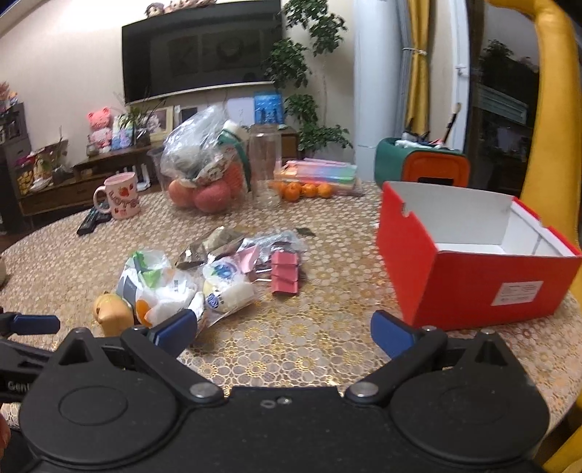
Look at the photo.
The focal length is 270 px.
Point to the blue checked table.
blue checked table not visible
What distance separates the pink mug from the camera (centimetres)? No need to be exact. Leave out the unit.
54
